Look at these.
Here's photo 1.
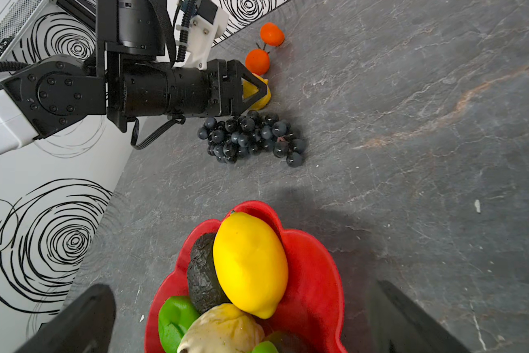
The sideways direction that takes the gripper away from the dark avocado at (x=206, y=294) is right.
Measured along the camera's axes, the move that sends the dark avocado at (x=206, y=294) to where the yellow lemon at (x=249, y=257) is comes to 42 mm to the right, 49 mm up and 34 mm back.
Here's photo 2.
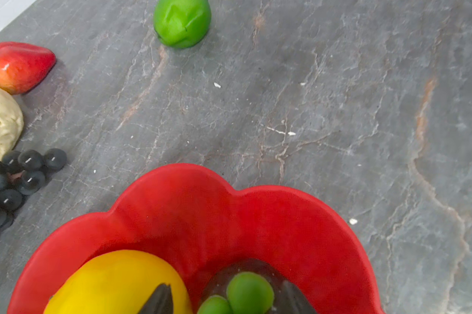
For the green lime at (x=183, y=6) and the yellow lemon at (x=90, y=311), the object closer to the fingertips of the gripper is the yellow lemon.
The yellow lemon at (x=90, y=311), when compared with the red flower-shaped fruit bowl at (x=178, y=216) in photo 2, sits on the left.
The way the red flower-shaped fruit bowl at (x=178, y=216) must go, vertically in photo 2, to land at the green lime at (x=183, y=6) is up.
